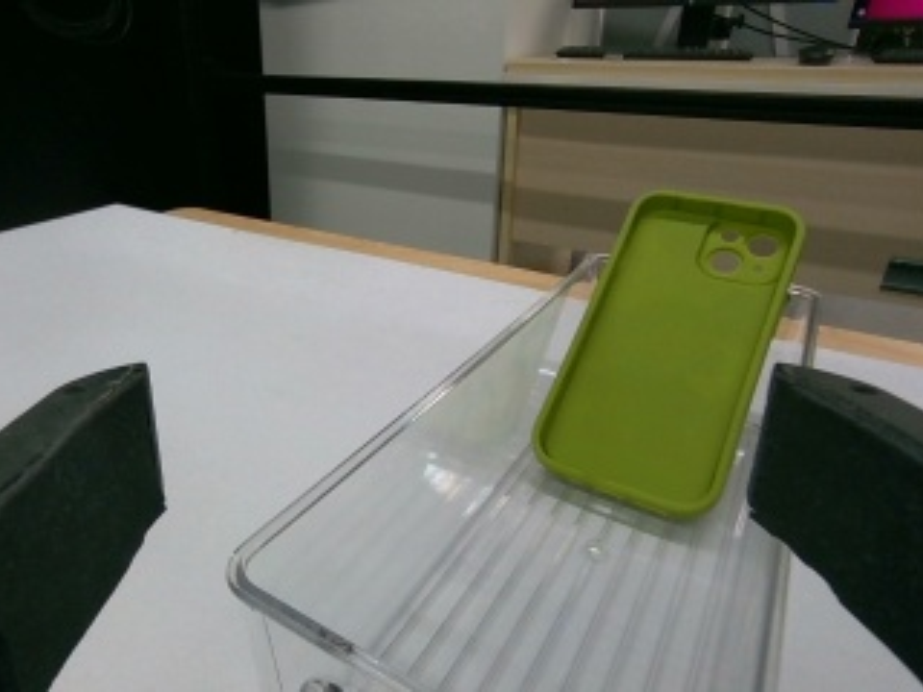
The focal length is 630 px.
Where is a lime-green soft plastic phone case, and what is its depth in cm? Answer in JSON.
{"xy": [638, 428], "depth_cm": 25.9}
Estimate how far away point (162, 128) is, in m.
1.559
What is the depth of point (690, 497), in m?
0.240
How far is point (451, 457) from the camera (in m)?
0.218
